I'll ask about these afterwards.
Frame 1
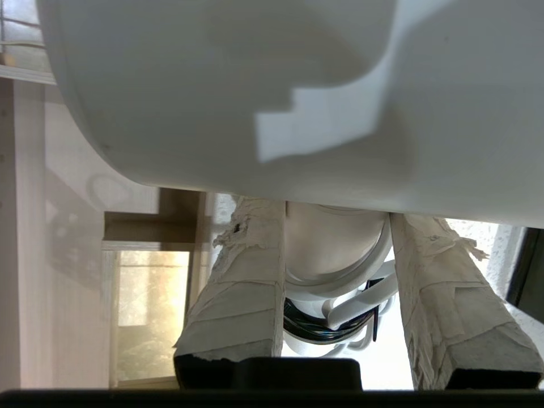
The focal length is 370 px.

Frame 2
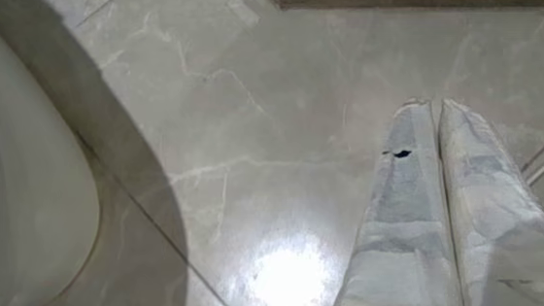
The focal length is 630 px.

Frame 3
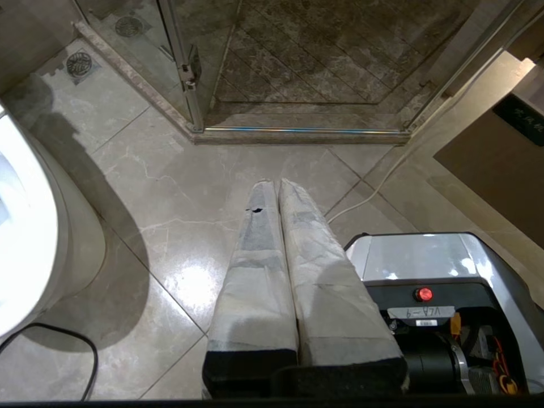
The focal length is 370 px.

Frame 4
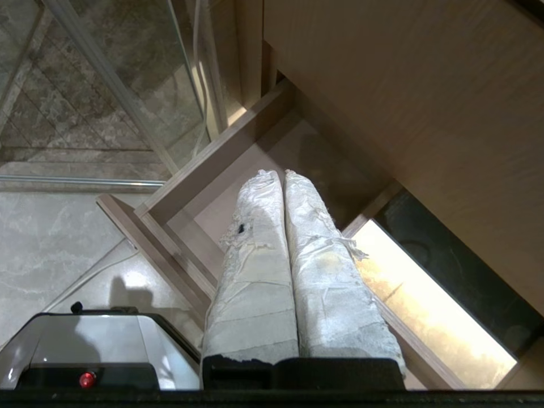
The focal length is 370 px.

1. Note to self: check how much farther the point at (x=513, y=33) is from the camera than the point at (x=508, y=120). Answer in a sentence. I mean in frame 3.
Depth difference is 0.195 metres.
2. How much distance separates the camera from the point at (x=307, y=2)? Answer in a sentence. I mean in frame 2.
The point at (x=307, y=2) sits about 0.935 metres away.
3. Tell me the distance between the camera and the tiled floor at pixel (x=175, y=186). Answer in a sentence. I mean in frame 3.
It's roughly 1.044 metres from the lens.
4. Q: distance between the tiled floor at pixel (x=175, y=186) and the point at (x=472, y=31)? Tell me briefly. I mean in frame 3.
About 0.847 metres, straight-line.
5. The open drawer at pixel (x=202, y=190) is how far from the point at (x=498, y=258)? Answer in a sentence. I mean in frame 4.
They're about 0.532 metres apart.
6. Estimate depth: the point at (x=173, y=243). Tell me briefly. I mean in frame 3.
About 0.997 metres from the camera.
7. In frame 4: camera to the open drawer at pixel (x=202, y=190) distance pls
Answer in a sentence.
It's about 0.767 metres away.
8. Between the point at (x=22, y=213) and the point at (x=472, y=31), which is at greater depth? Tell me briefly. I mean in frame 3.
The point at (x=472, y=31), I'd say.
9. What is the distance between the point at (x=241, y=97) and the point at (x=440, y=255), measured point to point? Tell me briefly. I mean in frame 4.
About 0.558 metres, straight-line.
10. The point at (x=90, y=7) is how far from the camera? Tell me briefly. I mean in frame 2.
Close to 1.007 metres.
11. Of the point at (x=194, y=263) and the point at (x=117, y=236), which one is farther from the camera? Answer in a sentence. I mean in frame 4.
The point at (x=117, y=236) is the farther one.
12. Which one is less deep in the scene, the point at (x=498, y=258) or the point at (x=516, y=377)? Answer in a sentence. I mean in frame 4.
It looks like the point at (x=498, y=258) is nearer.
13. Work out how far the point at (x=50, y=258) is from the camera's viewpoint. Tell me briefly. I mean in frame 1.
Approximately 0.789 metres.
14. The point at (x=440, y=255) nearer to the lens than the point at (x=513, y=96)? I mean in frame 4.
No
